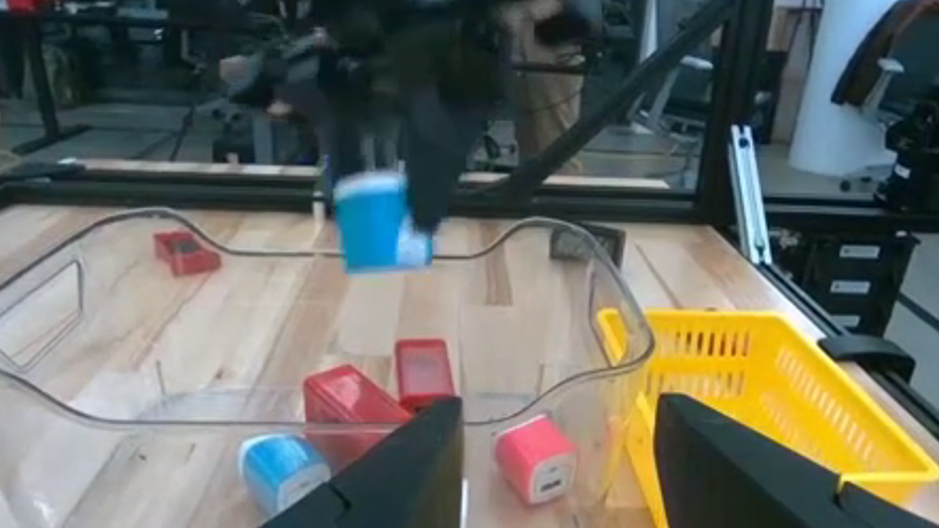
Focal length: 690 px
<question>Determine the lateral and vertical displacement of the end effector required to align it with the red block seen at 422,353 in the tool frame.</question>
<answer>Shift 5.4 cm to the left and 9.2 cm down.</answer>
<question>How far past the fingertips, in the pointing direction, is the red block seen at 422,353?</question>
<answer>Around 23.8 cm to go.</answer>
